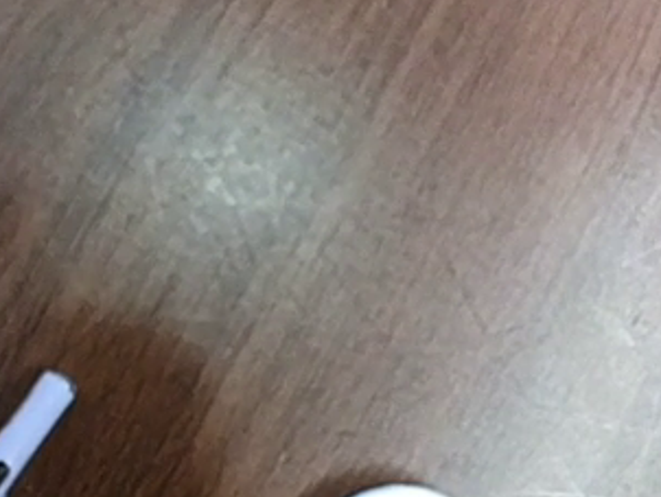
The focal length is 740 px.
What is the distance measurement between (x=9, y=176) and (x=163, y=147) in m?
0.03

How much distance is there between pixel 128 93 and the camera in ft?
0.39

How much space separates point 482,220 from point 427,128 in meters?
0.02

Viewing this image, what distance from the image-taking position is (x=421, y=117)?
129mm

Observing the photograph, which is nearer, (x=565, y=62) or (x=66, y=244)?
(x=66, y=244)

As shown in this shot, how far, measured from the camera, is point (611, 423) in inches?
5.24

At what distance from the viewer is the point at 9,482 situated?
0.321 ft

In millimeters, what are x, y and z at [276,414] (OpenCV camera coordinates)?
(-9, 27, 119)

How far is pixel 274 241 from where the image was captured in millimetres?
121

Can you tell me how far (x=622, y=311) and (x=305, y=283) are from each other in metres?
0.06

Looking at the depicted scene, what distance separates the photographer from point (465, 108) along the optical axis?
0.429 ft

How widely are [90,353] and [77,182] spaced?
0.091 ft

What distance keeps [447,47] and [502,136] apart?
0.063 ft

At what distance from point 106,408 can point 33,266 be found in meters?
0.03

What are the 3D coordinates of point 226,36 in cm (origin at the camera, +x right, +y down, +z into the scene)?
(-1.8, -3.6, 12.2)

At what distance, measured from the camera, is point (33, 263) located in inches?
4.42

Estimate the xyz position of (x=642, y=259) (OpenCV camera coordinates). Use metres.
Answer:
(0.062, 0.002, 0.137)

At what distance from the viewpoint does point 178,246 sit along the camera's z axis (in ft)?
0.39

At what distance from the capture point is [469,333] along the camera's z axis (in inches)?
5.03

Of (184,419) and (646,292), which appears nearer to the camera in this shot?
(184,419)
